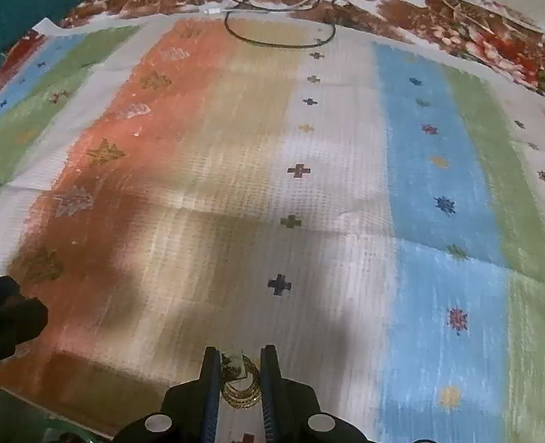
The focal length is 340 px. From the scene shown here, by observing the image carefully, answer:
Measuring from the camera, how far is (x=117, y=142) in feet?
1.038

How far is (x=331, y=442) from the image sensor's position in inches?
2.56

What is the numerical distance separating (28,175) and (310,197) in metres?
0.284

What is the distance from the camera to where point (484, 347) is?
214mm

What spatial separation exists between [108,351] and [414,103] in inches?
16.55

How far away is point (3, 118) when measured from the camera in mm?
361

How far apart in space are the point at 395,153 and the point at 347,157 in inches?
2.11

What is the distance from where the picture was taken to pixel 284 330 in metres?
0.218

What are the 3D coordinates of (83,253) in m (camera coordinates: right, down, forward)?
(-0.150, 0.021, 0.242)

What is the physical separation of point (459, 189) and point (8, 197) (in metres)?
0.452

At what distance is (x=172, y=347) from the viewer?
0.680 feet

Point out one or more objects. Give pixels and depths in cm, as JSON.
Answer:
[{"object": "gold earring", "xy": [241, 387], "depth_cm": 11.6}]

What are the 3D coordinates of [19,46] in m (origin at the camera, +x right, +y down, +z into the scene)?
(-0.475, -0.374, 0.471)

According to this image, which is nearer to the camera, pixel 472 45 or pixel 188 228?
pixel 188 228

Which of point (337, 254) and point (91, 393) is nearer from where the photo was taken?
point (91, 393)

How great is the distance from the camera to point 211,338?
21.3 cm

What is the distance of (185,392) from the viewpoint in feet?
0.281
